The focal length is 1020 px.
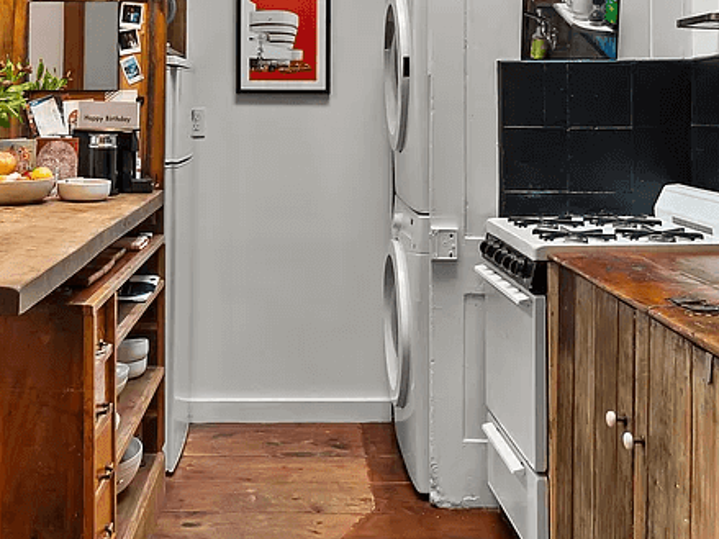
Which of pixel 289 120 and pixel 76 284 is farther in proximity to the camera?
pixel 289 120

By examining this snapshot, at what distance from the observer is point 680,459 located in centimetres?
186

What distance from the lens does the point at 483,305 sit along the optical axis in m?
3.30

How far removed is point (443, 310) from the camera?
131 inches

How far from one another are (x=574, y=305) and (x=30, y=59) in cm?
202

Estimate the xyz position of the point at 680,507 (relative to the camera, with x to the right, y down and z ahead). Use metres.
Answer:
(0.54, 0.39, 1.87)

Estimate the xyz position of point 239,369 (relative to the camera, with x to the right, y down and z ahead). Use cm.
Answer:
(-50, 39, 422)

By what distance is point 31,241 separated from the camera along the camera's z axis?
2.11m

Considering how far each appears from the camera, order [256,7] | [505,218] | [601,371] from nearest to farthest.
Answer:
[601,371]
[505,218]
[256,7]

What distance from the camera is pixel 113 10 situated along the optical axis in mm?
3350

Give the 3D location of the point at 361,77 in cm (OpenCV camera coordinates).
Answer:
(0, -78, 405)

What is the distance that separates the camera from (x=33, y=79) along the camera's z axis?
3287 mm

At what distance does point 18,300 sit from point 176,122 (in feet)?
6.58

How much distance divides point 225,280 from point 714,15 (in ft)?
7.30

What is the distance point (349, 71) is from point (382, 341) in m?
1.10

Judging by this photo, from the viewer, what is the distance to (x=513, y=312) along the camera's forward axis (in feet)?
9.44

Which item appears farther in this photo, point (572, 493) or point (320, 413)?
point (320, 413)

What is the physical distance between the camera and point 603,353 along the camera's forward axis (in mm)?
2289

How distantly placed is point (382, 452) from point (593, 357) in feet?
5.50

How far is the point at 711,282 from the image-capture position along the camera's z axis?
7.41 ft

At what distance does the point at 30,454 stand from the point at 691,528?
1.31 metres

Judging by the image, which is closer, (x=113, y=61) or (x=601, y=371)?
(x=601, y=371)

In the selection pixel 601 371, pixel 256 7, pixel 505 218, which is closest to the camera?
pixel 601 371
